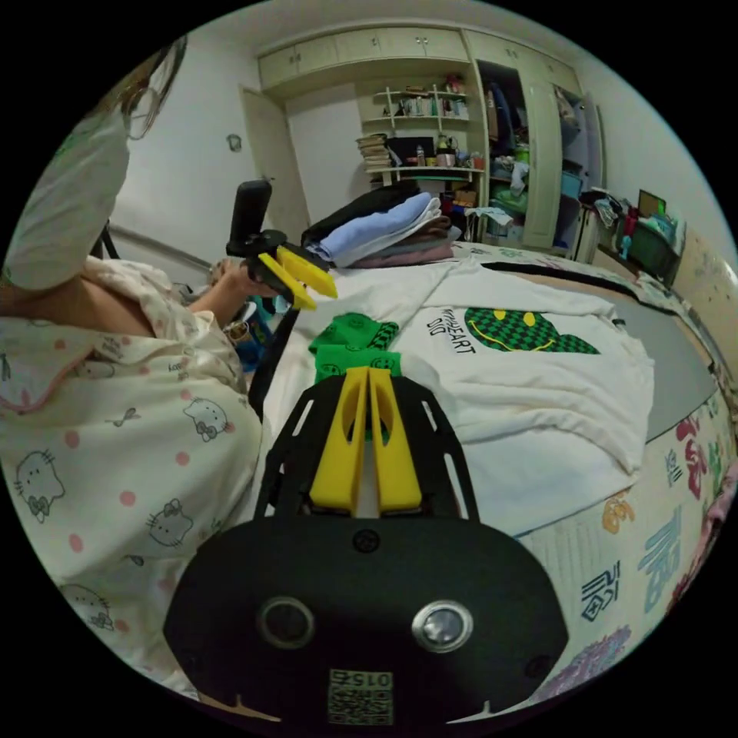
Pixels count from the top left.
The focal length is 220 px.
Query: What's the camera depth reading for the spot at (323, 187)? Give it in meters.
Result: 3.10 m
Query: What's the z-distance of the spot at (370, 181) from the camera? Give it in meters.
Result: 2.83 m
Query: Let me check the distance from the spot at (259, 329) to the spot at (383, 322). Give it in meters.
Result: 1.34 m
Query: So how far away from us is the spot at (314, 196) in this picture? Give it in meters.
Result: 3.22 m
